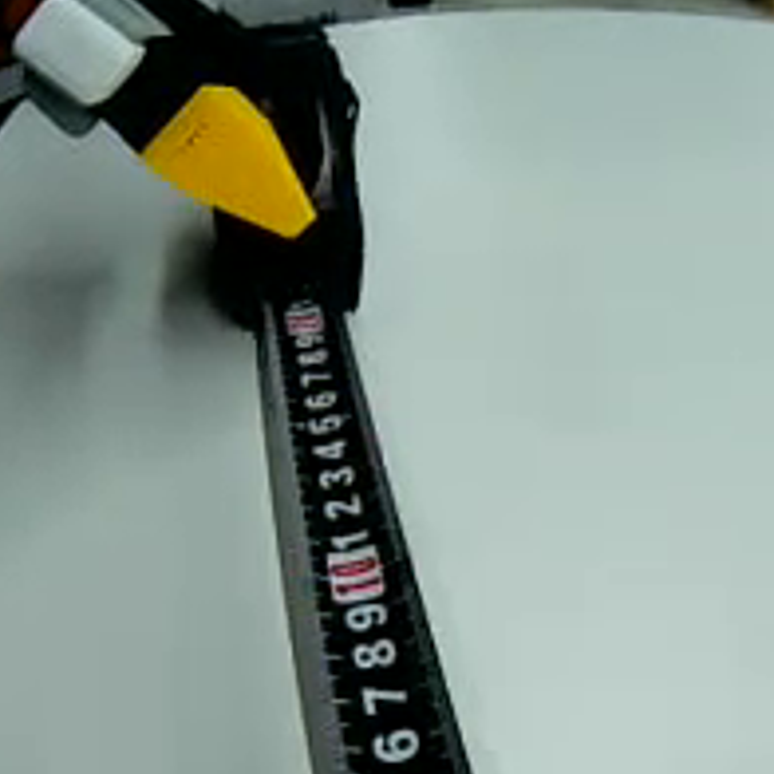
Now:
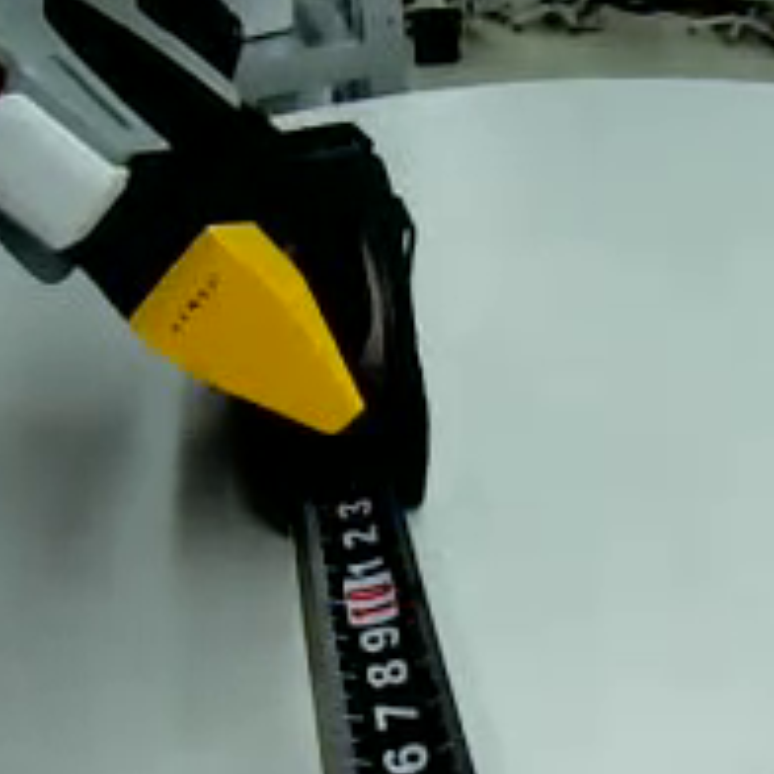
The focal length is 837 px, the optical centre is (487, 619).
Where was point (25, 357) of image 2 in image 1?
[25, 233]
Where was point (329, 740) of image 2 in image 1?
[272, 459]
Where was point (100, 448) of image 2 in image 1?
[93, 292]
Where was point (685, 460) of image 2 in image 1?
[578, 289]
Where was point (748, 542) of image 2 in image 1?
[624, 345]
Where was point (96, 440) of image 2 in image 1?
[90, 286]
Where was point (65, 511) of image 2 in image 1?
[63, 336]
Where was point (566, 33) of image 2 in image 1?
out of view
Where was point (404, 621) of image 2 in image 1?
[336, 380]
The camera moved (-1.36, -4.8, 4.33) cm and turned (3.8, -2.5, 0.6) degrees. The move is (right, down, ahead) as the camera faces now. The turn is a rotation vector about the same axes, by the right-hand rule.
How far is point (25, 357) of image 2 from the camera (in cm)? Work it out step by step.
Same point in image 1: (25, 233)
Lens distortion: too large to triangulate
Depth by eye ≈ 28.7 cm
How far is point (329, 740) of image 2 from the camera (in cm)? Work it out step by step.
Same point in image 1: (272, 459)
Lens distortion: small
Without the rotation = (272, 459) rotated by (-3.8, 2.5, -0.6) degrees = (311, 519)
Disparity in y = 519 − 740 = -221 px
Pixels from centre = 519 − 619 = -100 px
Depth = (focal length × move down − pixels from centre × move ahead) / disparity = (837 × (-4.8) − (-100) × 4.33) / (-221) = (-4017.6 − (-433)) / (-221) = -3584.6 / (-221) = 16.2 cm
